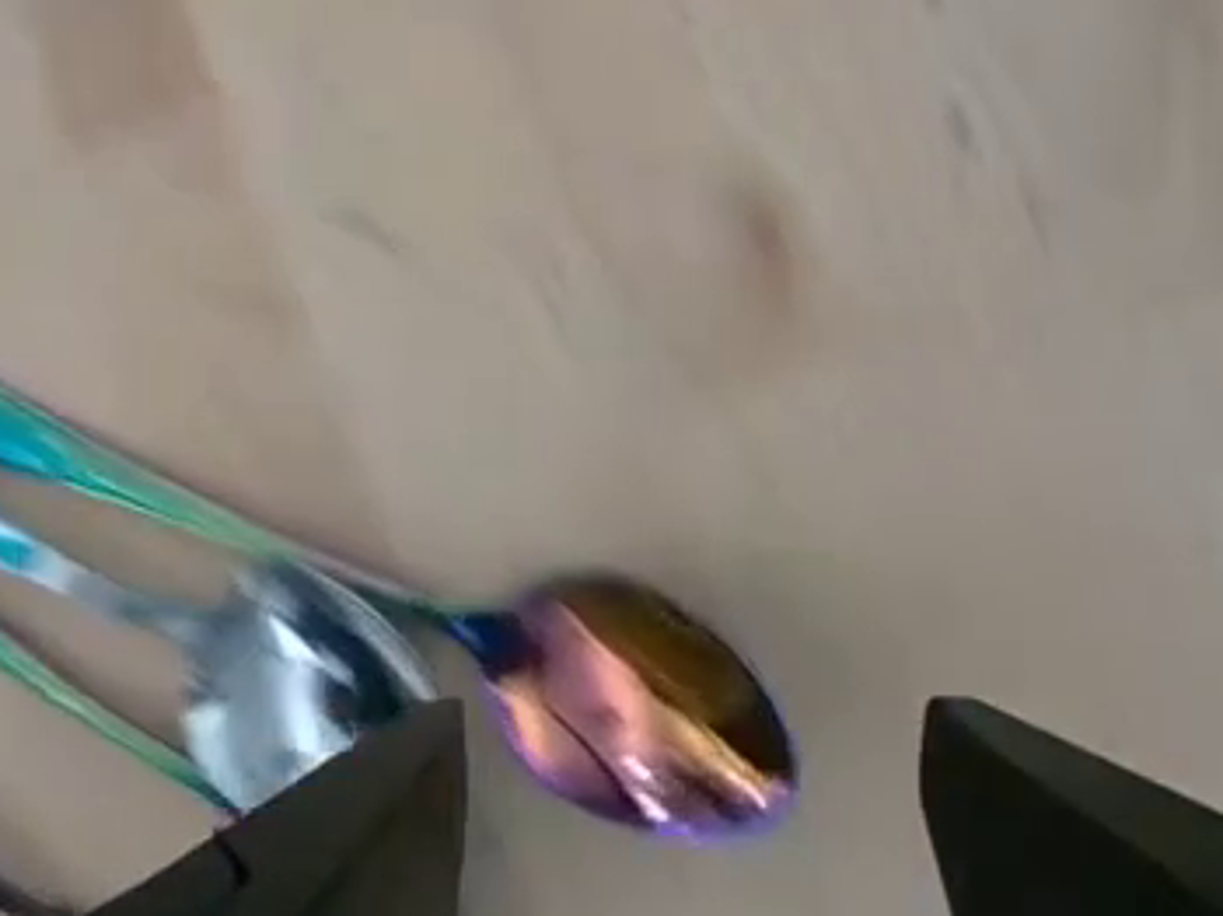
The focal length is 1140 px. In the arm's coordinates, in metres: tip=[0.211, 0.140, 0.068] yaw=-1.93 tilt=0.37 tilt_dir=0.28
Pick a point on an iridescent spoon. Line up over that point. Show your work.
Iridescent spoon: pixel (641, 704)
Going straight down, the gripper lands at: (751, 640)
Offset right in the picture ≈ -0.015 m
Offset up in the picture ≈ -0.008 m
Picture right, in the arm's axes = (cos(yaw), sin(yaw)) = (cos(-1.93), sin(-1.93)) = (-0.352, -0.936)
Picture up, in the arm's axes = (-sin(yaw), cos(yaw)) = (0.936, -0.352)
Move = offset right * picture right + offset up * picture up = -0.015 * (-0.352, -0.936) + (-0.008) * (0.936, -0.352) = (-0.002, 0.017) m
Target = tip + move = (0.211, 0.140) + (-0.002, 0.017) = (0.209, 0.157) m
Length of the move = sqrt((-0.002)^2 + 0.017^2) = 0.017 m
Lined up before the move (within 0.02 m)? 0.017 < 0.02, so yes
